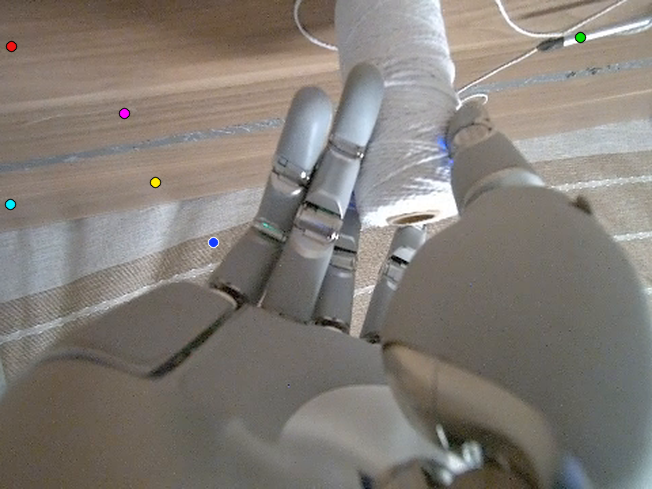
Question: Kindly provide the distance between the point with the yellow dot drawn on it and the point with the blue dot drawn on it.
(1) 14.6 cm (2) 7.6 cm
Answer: (1) 14.6 cm

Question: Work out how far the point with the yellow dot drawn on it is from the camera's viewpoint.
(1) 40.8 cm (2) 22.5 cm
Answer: (1) 40.8 cm

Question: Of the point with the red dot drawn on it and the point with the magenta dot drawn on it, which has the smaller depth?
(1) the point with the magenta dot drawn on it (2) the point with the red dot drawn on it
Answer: (2) the point with the red dot drawn on it

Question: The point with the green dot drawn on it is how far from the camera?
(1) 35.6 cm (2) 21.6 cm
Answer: (2) 21.6 cm

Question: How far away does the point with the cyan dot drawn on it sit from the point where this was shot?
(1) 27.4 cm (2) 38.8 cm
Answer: (2) 38.8 cm

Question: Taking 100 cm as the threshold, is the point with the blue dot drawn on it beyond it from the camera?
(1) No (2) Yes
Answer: (1) No

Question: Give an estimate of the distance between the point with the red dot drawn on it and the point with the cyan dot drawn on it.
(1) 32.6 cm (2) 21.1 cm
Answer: (1) 32.6 cm

